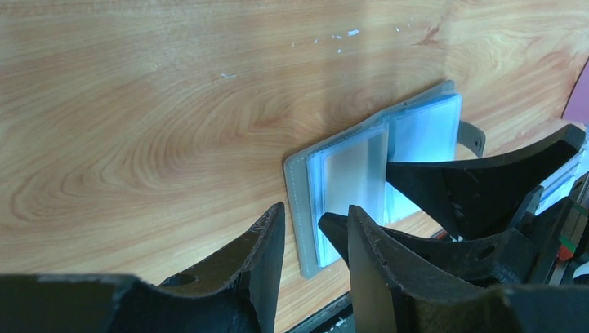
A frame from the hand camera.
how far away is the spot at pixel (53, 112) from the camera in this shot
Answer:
13.1 cm
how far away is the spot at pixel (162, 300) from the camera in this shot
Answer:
3.9 cm
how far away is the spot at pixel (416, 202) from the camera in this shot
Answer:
24.5 cm
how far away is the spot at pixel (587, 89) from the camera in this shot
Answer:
45.0 cm
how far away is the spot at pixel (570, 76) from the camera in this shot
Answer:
43.7 cm
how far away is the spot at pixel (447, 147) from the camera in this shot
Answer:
26.4 cm
